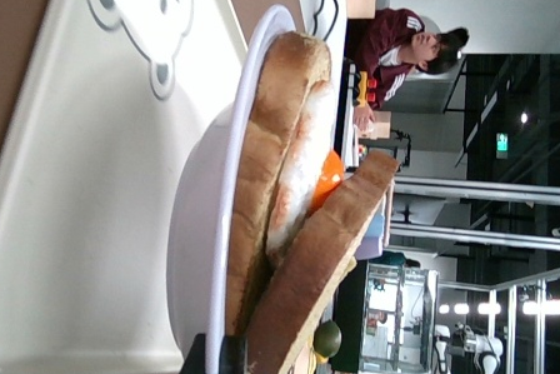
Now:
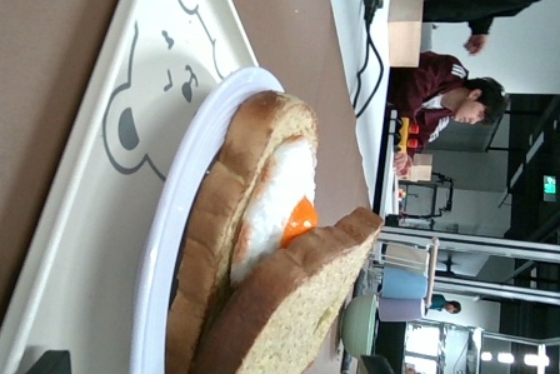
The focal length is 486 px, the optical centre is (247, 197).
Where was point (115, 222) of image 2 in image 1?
[97, 70]
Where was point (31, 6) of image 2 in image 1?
out of view
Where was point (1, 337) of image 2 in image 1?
[12, 128]
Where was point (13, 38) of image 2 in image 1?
out of view
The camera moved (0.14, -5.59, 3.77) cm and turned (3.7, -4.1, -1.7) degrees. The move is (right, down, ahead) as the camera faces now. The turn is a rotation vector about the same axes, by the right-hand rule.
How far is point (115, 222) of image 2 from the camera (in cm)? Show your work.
Match in image 1: (97, 70)
Lens distortion: small
Without the rotation = (97, 70) rotated by (-3.7, 4.1, 1.7) degrees = (139, 101)
Parallax in y = 101 - 222 = -121 px
Pixels from centre = 101 - 197 = -96 px
Depth = (focal length · move down - pixels from centre · move ahead) / parallax = (486 · (-5.59) - (-96) · 3.77) / (-121) = (-2716.74 - (-361.92)) / (-121) = -2354.82 / (-121) = 19.5 cm
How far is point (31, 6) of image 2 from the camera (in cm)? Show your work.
Match in image 1: out of view, so can't triangulate
Estimated depth ≈ 14.5 cm
